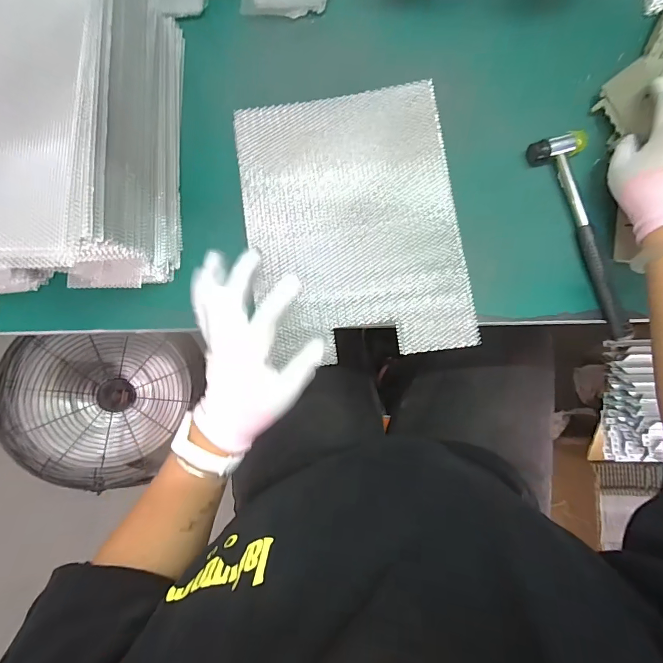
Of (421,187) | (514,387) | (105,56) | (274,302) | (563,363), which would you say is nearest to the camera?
(274,302)

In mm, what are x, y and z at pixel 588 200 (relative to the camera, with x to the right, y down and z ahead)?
(294, -150, 438)

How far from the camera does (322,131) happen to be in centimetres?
47.8

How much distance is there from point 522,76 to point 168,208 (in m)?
0.472

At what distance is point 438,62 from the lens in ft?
1.672

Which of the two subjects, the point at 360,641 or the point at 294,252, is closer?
the point at 360,641

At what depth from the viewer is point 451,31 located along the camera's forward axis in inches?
19.71

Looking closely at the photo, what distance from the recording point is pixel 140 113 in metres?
0.414

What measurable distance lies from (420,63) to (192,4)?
1.011ft

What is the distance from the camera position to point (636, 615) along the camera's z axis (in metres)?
0.214

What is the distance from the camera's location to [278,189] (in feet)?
1.533

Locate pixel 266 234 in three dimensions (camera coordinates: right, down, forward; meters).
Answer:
(-0.078, -0.115, 0.458)

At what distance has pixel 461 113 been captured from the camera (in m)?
0.502

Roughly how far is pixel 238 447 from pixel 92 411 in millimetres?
712

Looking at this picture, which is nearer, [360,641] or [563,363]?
[360,641]

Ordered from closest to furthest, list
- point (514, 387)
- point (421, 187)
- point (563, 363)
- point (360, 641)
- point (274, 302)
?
1. point (360, 641)
2. point (274, 302)
3. point (421, 187)
4. point (514, 387)
5. point (563, 363)

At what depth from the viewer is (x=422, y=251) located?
0.452m

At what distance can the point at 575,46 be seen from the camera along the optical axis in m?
0.477

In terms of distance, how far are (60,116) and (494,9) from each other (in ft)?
1.731

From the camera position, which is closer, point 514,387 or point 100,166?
point 100,166

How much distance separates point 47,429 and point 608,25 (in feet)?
3.908

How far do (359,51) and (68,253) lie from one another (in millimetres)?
449

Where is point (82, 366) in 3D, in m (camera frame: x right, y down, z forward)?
(-0.563, 0.078, 0.866)
